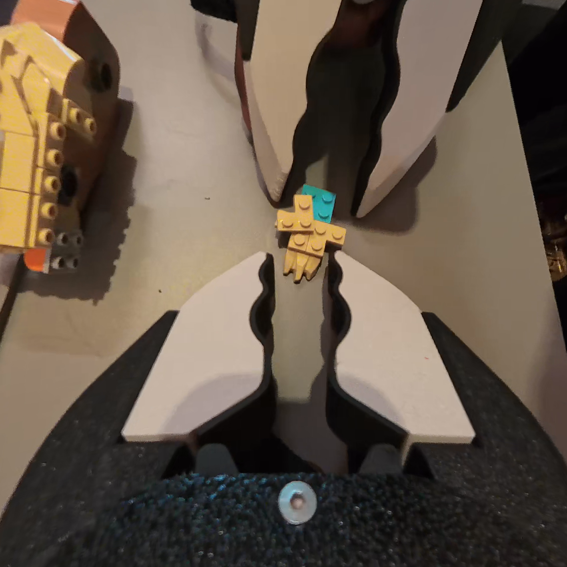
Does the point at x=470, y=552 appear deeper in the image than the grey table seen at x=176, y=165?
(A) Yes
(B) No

(B)

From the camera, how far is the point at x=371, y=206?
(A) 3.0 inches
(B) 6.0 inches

(B)

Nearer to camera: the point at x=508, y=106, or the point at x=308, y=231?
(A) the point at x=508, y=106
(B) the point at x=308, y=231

(B)

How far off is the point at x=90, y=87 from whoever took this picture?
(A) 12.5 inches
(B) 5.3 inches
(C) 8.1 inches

(B)

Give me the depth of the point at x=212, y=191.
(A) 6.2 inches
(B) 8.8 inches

(A)

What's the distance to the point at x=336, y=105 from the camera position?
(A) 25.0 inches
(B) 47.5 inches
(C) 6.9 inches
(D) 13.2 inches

(C)

